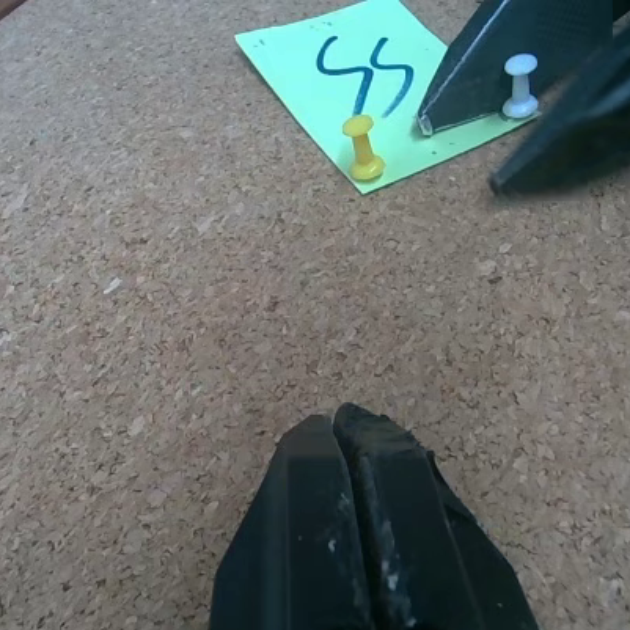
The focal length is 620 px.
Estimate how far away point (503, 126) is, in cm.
14.8
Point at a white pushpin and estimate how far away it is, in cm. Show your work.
Position in the image: (522, 106)
Edges: (520, 54), (520, 118)
Apparent span = 118 − 54 = 64 px
True span ≈ 1.4 cm
Distance from the camera = focal length × true span / apparent span = 620 × 1.4 / 64 = 13.6 cm
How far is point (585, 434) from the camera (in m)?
0.10
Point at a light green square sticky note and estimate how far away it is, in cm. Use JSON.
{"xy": [368, 46], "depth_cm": 17.5}
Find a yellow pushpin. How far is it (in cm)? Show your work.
Position in the image: (368, 165)
Edges: (357, 115), (369, 180)
Apparent span = √((369 − 357)² + (180 − 115)²) = 66 px
True span ≈ 1.4 cm
Distance from the camera = focal length × true span / apparent span = 620 × 1.4 / 66 = 13.2 cm
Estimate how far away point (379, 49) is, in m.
0.17
